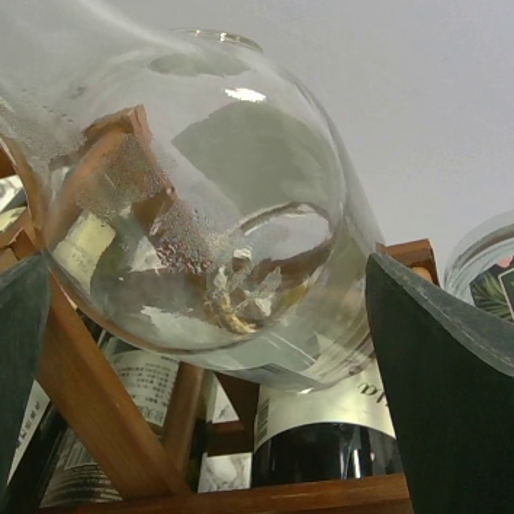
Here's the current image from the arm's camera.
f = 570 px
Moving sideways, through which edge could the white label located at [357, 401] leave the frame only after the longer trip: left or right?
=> Left
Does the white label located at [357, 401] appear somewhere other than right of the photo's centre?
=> No
